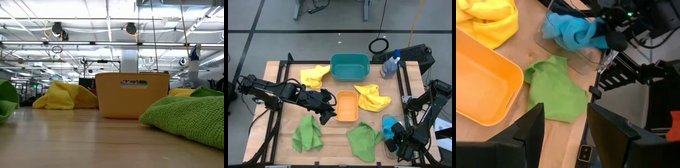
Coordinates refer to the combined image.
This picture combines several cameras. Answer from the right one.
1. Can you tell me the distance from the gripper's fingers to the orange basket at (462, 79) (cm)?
32.4
